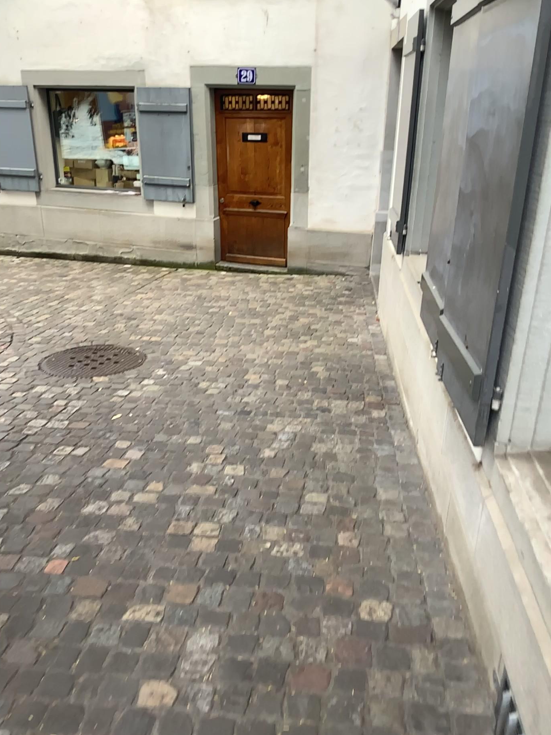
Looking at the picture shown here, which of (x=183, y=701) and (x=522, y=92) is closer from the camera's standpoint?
(x=522, y=92)

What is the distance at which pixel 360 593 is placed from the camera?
6.89ft

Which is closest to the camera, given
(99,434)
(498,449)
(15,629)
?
(498,449)

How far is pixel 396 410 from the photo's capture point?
3.59 metres

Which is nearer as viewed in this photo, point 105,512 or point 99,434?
point 105,512

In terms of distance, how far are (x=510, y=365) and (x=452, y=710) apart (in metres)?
0.91

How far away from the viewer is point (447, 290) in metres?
2.21

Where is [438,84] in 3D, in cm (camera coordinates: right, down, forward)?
(96, -167, 374)

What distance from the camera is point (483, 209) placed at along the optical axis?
1.93 m

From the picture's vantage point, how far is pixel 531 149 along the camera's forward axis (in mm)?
1559

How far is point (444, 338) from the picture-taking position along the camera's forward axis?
2.34m

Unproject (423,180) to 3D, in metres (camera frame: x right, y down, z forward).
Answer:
(0.95, -1.21, 4.11)

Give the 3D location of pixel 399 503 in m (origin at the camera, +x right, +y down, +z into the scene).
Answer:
(0.51, 0.56, 2.65)

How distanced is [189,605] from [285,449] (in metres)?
1.21

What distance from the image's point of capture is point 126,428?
3.44m

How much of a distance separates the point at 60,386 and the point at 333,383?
172cm

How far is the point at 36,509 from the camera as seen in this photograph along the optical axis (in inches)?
104

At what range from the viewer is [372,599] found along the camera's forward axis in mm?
2070

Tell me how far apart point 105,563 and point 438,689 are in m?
1.20

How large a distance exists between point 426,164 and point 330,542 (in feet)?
8.72

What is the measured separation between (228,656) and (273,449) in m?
1.40

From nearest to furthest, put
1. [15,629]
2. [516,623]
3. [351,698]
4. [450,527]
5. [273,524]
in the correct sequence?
[516,623]
[351,698]
[15,629]
[450,527]
[273,524]

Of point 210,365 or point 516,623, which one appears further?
point 210,365
